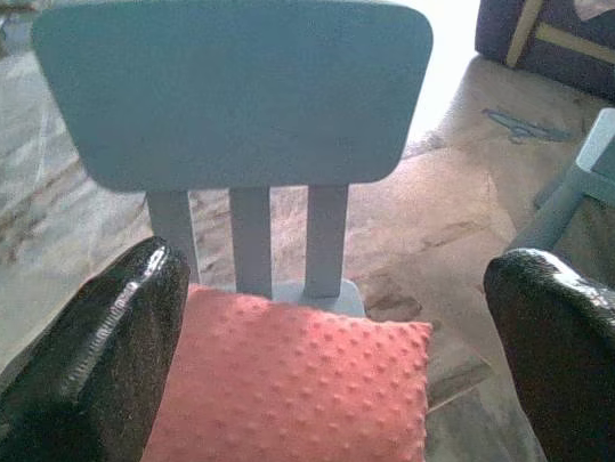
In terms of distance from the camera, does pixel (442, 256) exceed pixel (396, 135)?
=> yes
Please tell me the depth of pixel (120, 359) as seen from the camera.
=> approximately 6.6 centimetres
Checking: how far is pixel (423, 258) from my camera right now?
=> approximately 105.7 centimetres
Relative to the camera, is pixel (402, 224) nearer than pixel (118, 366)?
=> no
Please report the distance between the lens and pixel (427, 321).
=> approximately 94.8 centimetres
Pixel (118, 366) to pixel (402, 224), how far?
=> approximately 109.2 centimetres
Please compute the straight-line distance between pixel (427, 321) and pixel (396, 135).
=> approximately 55.2 centimetres
